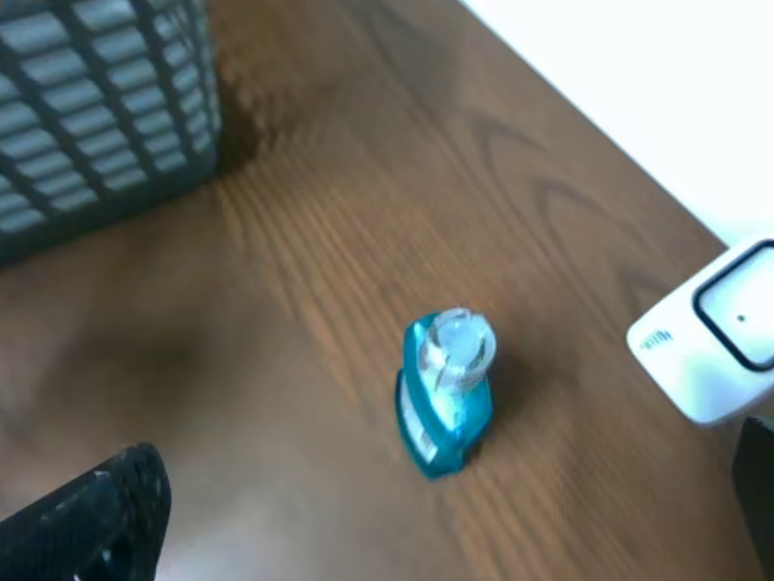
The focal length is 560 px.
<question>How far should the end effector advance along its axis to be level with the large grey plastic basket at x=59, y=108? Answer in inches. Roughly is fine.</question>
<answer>10 inches</answer>
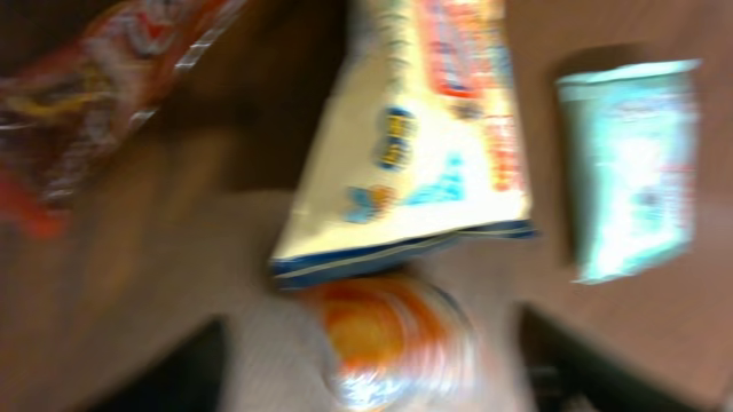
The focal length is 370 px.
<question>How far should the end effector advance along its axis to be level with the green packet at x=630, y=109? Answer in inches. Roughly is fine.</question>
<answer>6 inches</answer>
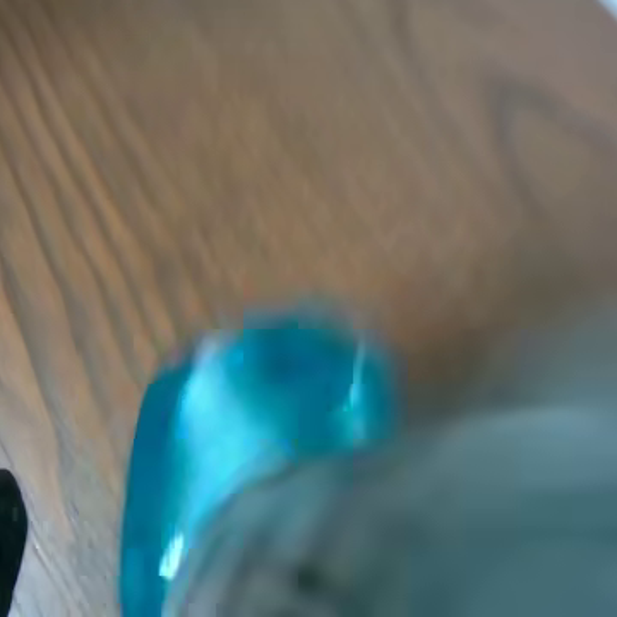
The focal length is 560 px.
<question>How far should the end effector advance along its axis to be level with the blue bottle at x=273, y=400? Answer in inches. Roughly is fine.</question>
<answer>3 inches</answer>
